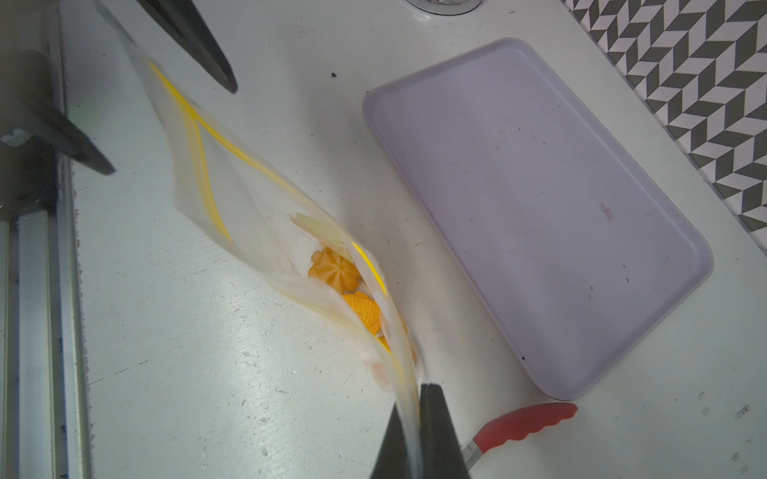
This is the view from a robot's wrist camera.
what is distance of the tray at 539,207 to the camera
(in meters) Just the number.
0.321
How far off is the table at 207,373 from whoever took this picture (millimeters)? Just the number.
229
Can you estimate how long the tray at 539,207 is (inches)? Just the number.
15.8
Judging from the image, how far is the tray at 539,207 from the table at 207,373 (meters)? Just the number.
0.374
